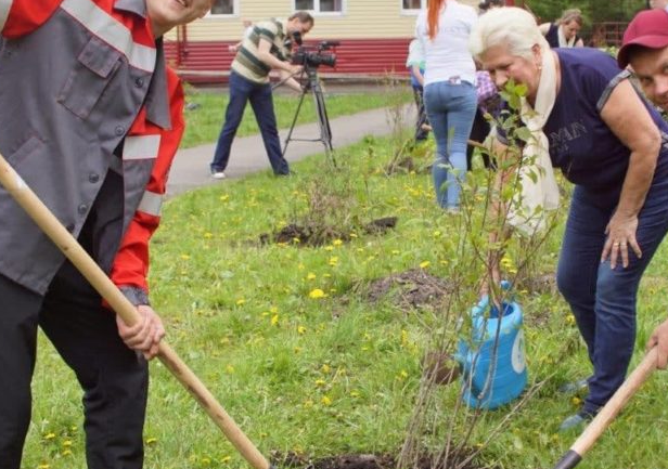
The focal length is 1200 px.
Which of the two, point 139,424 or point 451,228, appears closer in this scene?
point 139,424

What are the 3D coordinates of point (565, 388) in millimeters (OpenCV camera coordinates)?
(981, 653, 5052)

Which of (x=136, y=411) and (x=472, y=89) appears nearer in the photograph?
(x=136, y=411)

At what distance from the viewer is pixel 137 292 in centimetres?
345

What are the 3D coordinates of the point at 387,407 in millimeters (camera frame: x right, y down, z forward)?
(214, 691, 4775)

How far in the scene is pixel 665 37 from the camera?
3.57 meters

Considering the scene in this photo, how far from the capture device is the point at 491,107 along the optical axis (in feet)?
16.2

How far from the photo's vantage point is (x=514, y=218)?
161 inches

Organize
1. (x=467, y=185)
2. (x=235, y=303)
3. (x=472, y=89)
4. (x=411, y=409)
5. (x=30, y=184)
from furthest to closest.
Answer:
(x=472, y=89) → (x=235, y=303) → (x=411, y=409) → (x=467, y=185) → (x=30, y=184)

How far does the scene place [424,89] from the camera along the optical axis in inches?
364

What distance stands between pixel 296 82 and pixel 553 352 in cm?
805

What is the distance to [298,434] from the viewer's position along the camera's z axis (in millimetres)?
4586

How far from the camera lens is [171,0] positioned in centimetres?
335

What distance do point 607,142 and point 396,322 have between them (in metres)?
1.99

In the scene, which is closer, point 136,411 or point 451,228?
point 136,411

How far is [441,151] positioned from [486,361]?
4.77m

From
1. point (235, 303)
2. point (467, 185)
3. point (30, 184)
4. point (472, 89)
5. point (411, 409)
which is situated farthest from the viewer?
point (472, 89)

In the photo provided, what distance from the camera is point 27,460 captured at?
446 cm

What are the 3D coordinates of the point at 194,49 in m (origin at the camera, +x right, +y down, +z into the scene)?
(-3.20, -4.26, 27.87)

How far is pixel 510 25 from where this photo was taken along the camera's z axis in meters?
4.07

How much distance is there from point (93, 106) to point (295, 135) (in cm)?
1325

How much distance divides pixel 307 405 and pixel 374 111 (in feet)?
52.2

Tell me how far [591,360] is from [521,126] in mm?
1219
